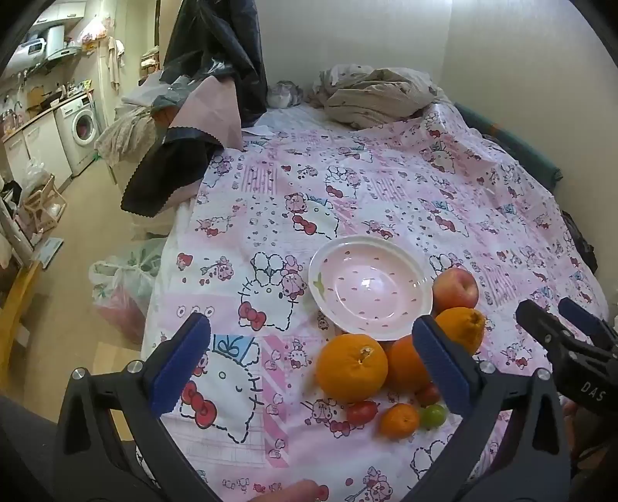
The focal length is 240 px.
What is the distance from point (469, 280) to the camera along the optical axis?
322 millimetres

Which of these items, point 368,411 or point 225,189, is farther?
point 225,189

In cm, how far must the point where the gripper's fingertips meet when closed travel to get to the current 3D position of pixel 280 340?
17.4

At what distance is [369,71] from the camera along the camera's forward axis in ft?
3.27

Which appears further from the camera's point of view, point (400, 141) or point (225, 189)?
point (400, 141)

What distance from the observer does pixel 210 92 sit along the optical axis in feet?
1.68

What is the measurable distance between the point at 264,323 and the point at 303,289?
7.8 cm

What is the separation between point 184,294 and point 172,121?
1.171 ft

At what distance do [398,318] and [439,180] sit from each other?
1.763 ft

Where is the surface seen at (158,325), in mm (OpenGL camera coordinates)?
(-211, -109, -270)

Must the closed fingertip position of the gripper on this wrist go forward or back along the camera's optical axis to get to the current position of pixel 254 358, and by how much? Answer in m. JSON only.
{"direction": "forward", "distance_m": 0.128}

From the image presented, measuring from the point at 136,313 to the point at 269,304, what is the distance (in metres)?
0.54

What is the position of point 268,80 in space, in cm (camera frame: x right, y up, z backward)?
(-26.6, 105.9, -122.1)

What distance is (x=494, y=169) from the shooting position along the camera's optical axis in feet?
1.98

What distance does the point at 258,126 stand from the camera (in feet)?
2.68

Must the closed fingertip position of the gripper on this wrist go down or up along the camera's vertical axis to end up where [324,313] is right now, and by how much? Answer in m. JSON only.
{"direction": "down", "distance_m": 0.050}

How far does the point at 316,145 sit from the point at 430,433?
0.80 meters

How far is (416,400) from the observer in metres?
0.24

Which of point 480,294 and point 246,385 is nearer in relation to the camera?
point 246,385

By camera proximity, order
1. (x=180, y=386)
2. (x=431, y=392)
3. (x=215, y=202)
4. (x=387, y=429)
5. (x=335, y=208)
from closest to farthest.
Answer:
(x=180, y=386) < (x=387, y=429) < (x=431, y=392) < (x=215, y=202) < (x=335, y=208)

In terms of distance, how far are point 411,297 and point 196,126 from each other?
1.740ft

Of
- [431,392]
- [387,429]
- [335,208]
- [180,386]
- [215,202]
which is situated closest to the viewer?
[180,386]

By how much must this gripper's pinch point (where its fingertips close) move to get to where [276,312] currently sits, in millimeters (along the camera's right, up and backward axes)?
(-47, -54, -185)

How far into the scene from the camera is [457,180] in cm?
68.4

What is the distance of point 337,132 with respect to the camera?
899 mm

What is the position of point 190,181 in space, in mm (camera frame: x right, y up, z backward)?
(-271, 149, -476)

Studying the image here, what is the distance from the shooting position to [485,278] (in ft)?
1.25
